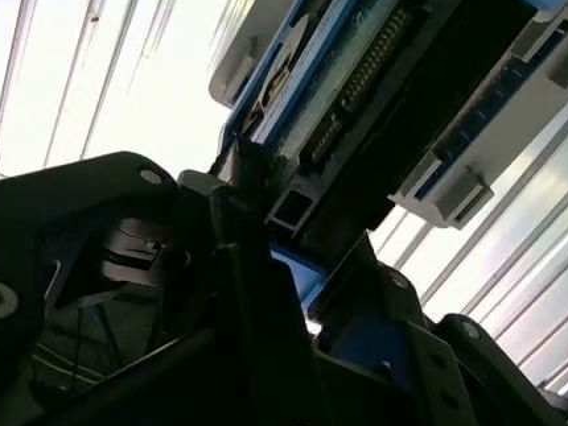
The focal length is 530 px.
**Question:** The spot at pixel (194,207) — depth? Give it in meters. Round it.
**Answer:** Close to 0.12 metres.

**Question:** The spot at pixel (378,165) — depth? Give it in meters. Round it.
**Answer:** Close to 0.12 metres.

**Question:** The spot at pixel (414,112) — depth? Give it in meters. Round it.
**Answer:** Close to 0.12 metres.

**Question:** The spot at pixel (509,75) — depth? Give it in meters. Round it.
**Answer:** Close to 0.33 metres.

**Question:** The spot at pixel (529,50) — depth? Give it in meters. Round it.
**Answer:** Close to 0.31 metres.

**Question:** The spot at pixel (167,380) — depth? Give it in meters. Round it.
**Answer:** Close to 0.07 metres.

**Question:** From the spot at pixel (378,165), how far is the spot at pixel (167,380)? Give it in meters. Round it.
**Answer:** approx 0.07 metres

